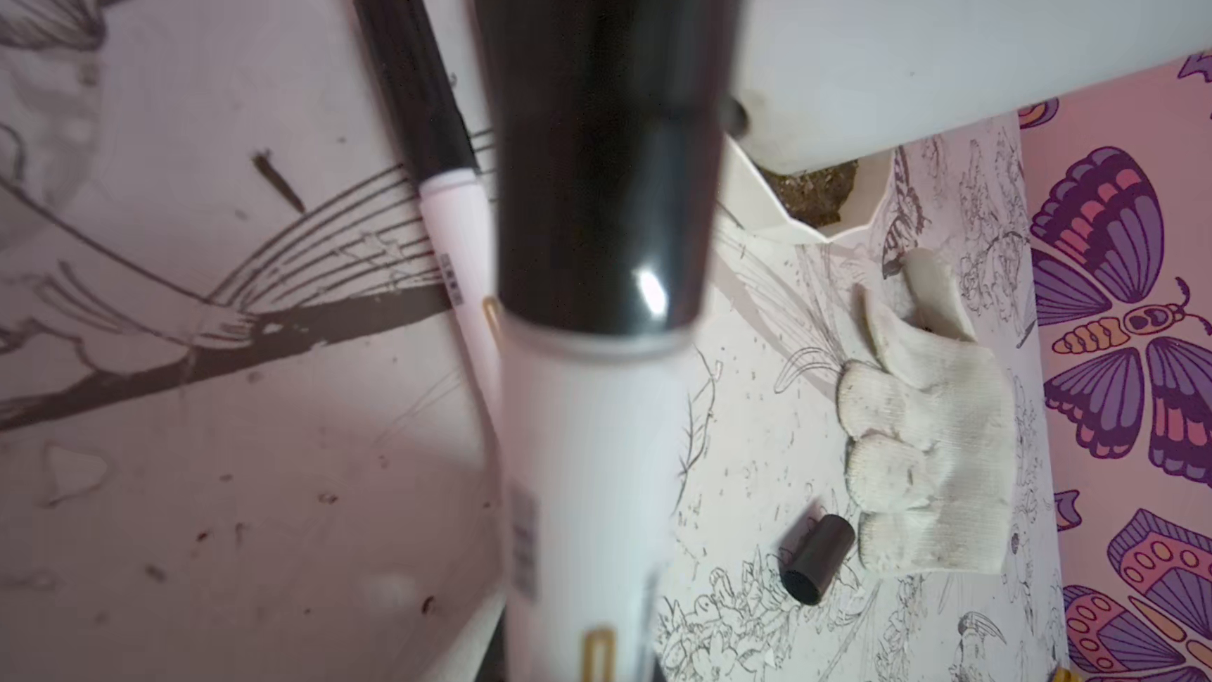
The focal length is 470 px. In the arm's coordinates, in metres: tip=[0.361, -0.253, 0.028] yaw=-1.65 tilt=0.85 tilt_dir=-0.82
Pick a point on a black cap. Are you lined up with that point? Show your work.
Black cap: pixel (395, 26)
Where the gripper would land if it went straight down: (520, 593)
Gap right in the picture ~ -0.036 m
Gap up in the picture ~ 0.103 m
Picture right, in the arm's axes = (cos(yaw), sin(yaw)) = (cos(-1.65), sin(-1.65)) = (-0.079, -0.997)
Picture up, in the arm's axes = (-sin(yaw), cos(yaw)) = (0.997, -0.079)
Move = gap right * picture right + gap up * picture up = -0.036 * (-0.079, -0.997) + 0.103 * (0.997, -0.079) = (0.106, 0.028) m
Target = tip + move = (0.361, -0.253) + (0.106, 0.028) = (0.467, -0.225) m
Length of the move = sqrt(0.106**2 + 0.028**2) = 0.110 m
Lined up (within 0.02 m)? 0.110 >= 0.02, so no
